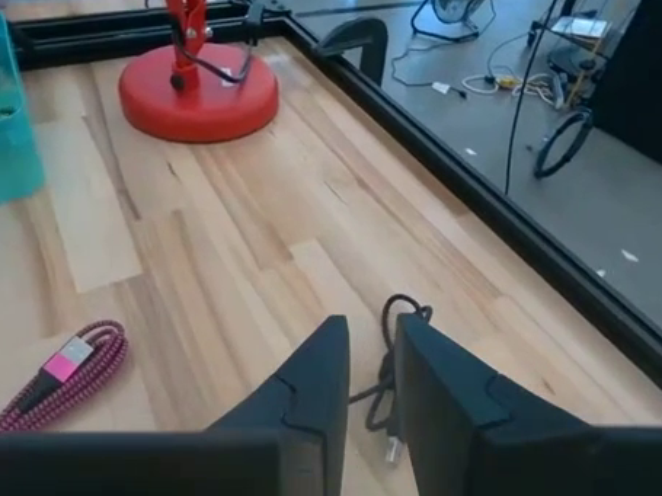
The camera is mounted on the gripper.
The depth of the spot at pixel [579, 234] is 172.5 centimeters.
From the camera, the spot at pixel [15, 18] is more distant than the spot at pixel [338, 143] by 9.7 centimeters.
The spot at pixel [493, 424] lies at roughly 6.0 centimeters from the camera.
